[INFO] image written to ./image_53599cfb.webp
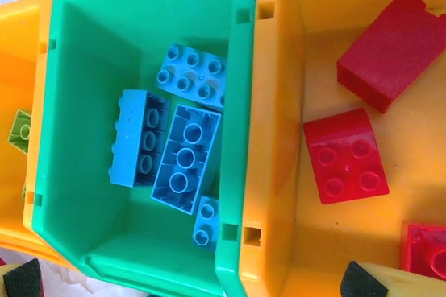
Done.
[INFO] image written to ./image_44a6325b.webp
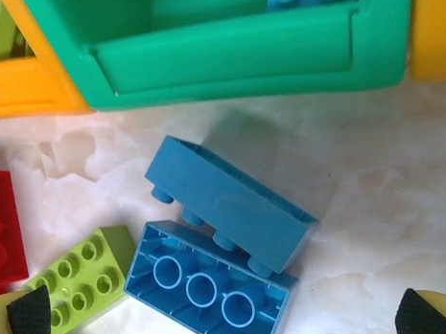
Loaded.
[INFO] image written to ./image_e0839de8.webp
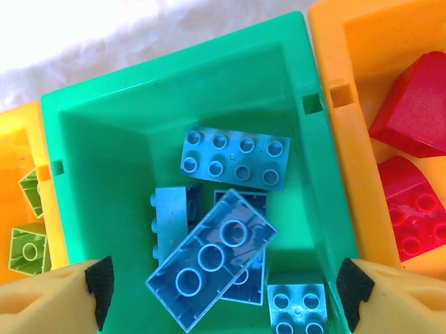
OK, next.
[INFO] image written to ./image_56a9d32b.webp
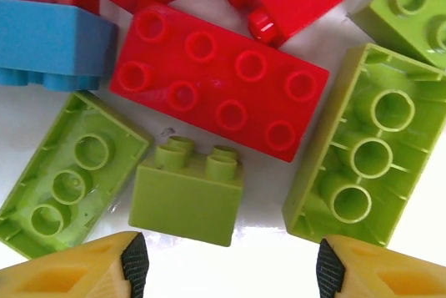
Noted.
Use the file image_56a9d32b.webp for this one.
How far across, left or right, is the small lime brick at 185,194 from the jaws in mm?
14 mm left
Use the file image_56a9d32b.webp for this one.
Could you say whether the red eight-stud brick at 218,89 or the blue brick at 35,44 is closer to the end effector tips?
The red eight-stud brick
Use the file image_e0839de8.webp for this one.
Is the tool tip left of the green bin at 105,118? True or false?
False
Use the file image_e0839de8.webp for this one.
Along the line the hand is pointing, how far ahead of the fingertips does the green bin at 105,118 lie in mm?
Approx. 73 mm
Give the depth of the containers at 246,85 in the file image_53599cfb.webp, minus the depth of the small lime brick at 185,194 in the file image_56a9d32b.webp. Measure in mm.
29 mm
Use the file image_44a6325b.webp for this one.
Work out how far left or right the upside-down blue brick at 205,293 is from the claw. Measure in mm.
6 mm left
